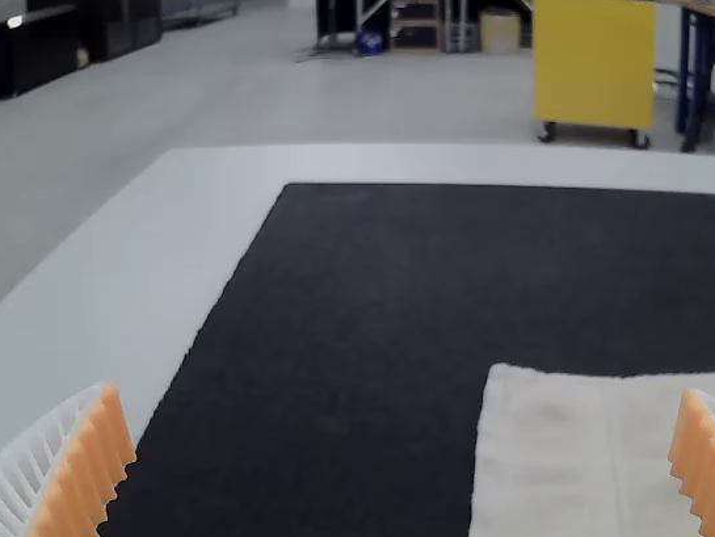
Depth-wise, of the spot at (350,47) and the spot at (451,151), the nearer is the spot at (451,151).
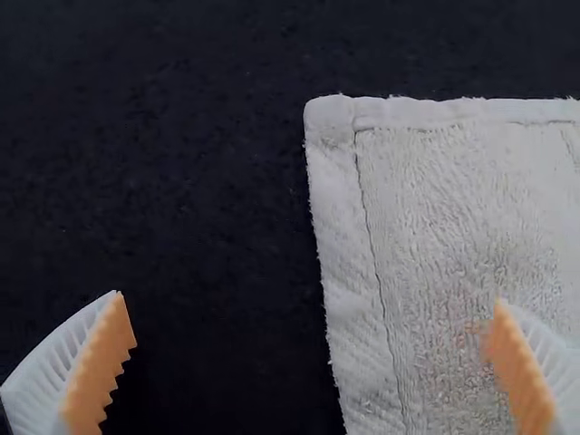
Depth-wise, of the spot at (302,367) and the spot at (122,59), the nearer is the spot at (302,367).
